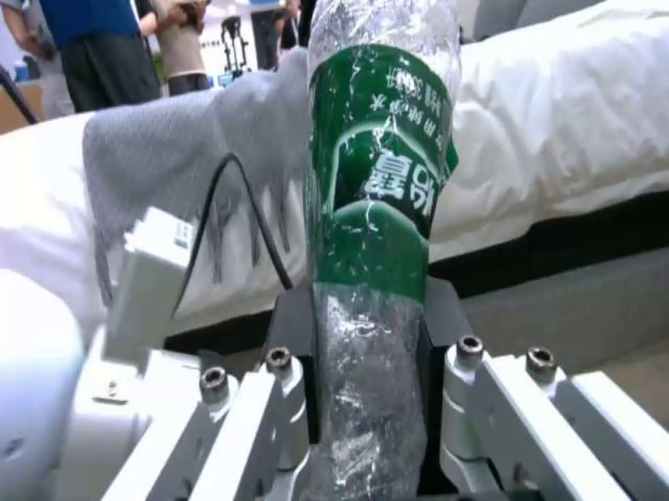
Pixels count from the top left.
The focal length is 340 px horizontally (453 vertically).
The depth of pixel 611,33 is 23.7 in.
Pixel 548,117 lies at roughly 22.7 in from the camera.
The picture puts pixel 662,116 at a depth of 23.8 in.
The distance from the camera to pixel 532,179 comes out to 23.4 in.
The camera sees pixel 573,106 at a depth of 23.0 in.
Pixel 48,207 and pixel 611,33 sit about 37.6 in from each other.
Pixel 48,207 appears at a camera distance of 20.2 in.
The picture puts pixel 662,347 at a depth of 30.8 in.
